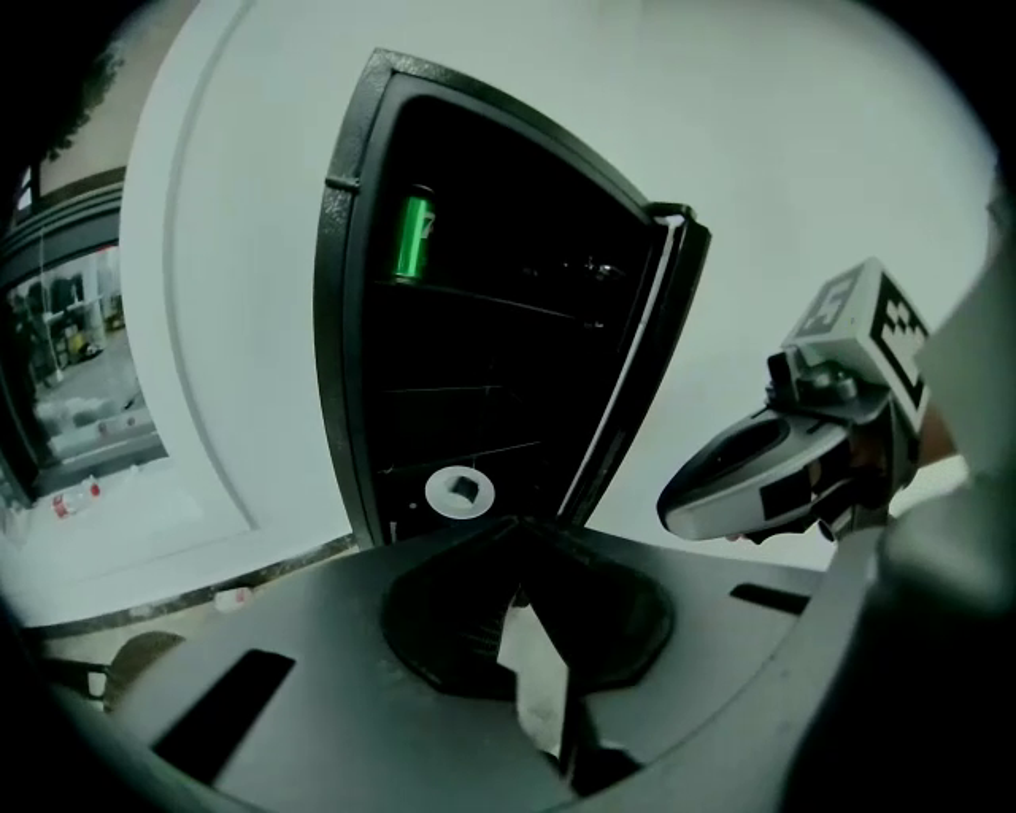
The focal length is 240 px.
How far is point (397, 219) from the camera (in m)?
0.211
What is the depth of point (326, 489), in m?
0.511
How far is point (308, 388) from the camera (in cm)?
38.0
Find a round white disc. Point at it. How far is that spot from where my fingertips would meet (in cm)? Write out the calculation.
Where the fingertips would meet: pixel (528, 515), depth ~ 11.0 cm
Round white disc: pixel (461, 491), depth ~ 48.2 cm
Ahead = object depth - fingertip depth = 48.2 - 11.0 = 37.2 cm
Right of the fingertips ~ -11.6 cm
Down from the fingertips ~ 12.8 cm
Total distance = sqrt(ahead**2 + right**2 + down**2) = sqrt(37.2**2 + (-11.6)**2 + 12.8**2) = 41.0 cm
